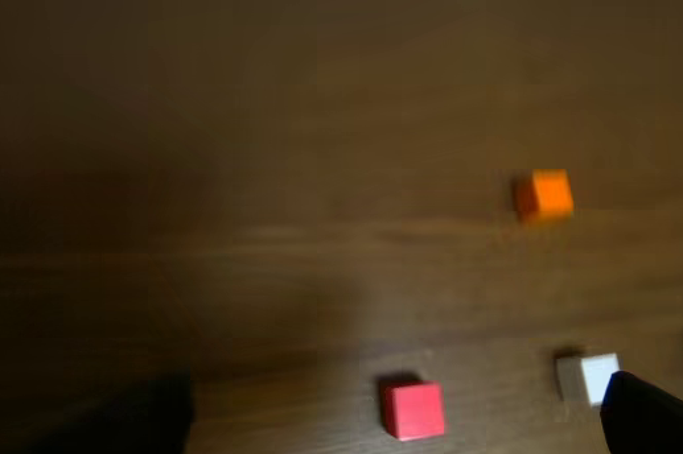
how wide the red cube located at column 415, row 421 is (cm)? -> Approx. 3 cm
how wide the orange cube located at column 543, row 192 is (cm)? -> Approx. 4 cm
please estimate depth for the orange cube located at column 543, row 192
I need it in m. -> Approx. 0.29 m
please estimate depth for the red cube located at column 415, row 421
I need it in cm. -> Approx. 23 cm
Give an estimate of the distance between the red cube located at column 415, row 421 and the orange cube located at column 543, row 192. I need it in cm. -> Approx. 17 cm
